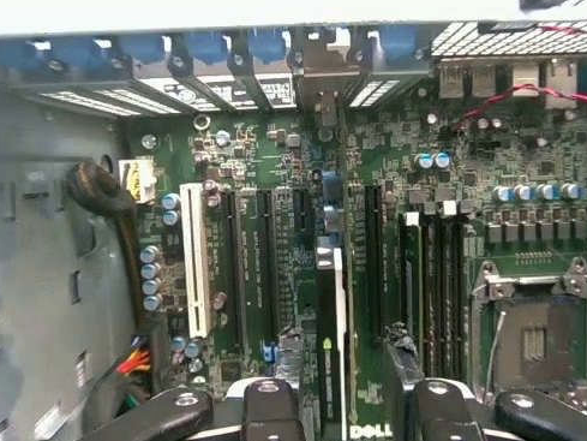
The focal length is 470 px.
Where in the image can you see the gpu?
(333, 333)

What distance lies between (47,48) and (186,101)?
7.7 cm

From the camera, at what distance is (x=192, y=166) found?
27.2cm

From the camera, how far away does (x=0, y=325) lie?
169 mm

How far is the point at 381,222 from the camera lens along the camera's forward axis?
26.6cm

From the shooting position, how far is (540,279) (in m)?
0.268

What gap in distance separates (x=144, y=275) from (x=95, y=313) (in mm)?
38

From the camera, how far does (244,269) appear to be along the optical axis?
0.912 feet

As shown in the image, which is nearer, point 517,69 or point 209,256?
point 517,69

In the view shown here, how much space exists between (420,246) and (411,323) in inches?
1.73

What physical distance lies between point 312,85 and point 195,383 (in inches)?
7.65

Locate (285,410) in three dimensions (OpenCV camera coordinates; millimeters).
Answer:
(-2, 38, 96)

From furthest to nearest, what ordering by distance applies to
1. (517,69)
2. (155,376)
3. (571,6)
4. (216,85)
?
(155,376), (517,69), (216,85), (571,6)

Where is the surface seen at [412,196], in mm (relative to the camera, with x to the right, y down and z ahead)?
(68, -14, 267)

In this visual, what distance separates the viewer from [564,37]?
0.192 metres

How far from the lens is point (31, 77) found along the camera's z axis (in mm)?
162

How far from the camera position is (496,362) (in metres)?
0.278

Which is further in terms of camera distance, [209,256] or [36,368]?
[209,256]
